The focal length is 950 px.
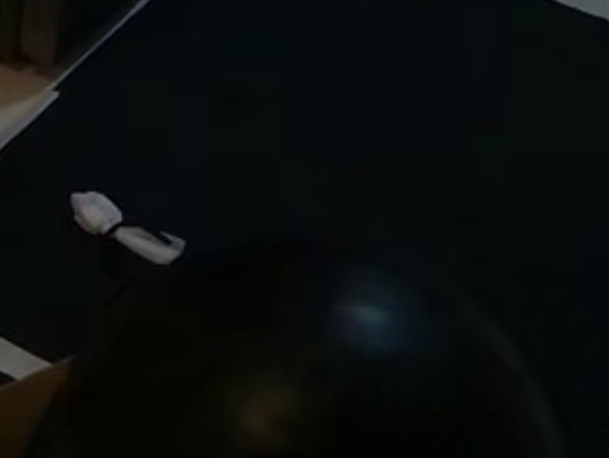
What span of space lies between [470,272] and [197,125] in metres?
0.364

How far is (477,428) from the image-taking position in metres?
0.135

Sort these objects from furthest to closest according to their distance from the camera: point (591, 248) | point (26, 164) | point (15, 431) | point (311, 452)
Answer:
1. point (591, 248)
2. point (26, 164)
3. point (15, 431)
4. point (311, 452)

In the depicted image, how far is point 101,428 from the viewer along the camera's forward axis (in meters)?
0.118

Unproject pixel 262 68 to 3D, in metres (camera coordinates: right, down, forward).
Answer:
(-0.058, -0.222, 1.302)

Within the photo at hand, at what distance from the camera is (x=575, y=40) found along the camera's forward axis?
5.246 ft

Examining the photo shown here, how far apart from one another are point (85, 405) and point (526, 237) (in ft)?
3.649

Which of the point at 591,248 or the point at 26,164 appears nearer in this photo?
the point at 26,164

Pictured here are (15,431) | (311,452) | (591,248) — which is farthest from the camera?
(591,248)

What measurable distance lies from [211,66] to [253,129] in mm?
136

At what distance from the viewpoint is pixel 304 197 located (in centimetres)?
113.2

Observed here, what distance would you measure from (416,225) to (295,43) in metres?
0.368

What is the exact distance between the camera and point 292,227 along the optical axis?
1092 millimetres

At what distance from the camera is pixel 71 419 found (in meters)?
0.123

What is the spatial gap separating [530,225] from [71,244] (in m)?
0.566

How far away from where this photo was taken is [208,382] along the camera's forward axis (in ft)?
0.389

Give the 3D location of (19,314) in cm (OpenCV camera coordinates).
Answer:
(-27.2, 8.3, 88.9)

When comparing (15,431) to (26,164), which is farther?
(26,164)

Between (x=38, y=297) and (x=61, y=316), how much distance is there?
3.1cm

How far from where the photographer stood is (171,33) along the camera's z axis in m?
1.302

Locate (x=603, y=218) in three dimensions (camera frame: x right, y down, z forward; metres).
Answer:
(0.367, -0.018, 1.268)

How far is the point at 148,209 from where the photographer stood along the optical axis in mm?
1043
